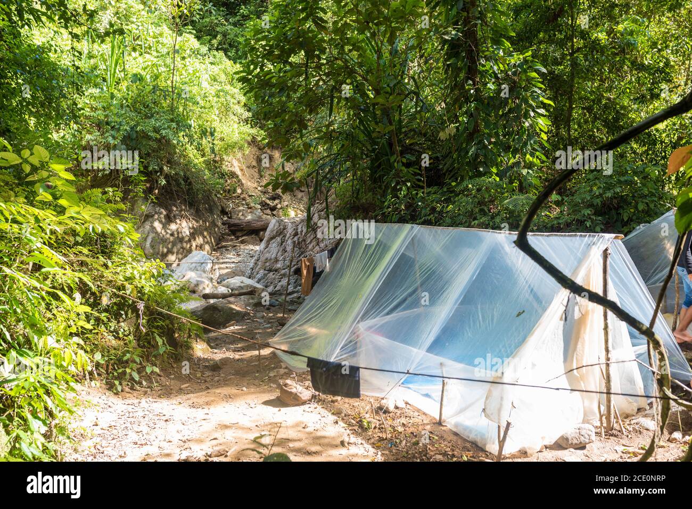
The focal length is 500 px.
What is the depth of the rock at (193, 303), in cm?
616.4
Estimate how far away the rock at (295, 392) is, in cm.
346.9
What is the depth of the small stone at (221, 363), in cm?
449.6
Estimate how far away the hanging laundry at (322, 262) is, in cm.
553.1
